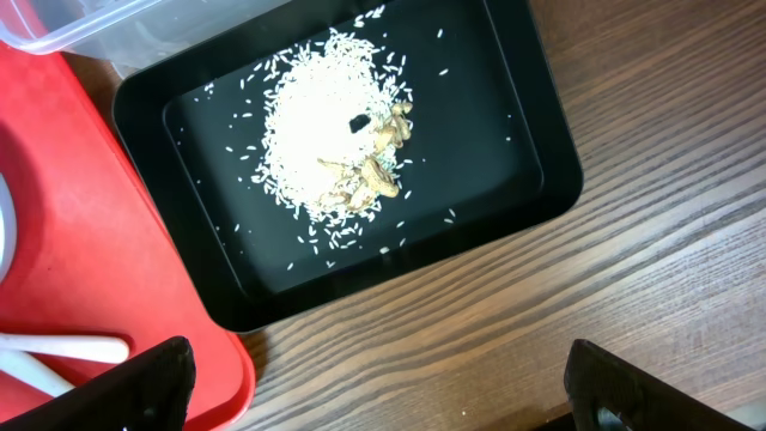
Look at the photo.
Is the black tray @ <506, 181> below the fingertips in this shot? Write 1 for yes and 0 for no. 0
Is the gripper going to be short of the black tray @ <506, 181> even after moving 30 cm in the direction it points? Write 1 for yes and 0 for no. 0
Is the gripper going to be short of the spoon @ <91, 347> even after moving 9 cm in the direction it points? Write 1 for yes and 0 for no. 1
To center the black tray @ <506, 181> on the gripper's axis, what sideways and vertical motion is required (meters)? 0.093 m to the right, then 0.025 m down
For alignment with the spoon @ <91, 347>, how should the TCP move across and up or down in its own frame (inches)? 9.2 in to the left, then 6.1 in down
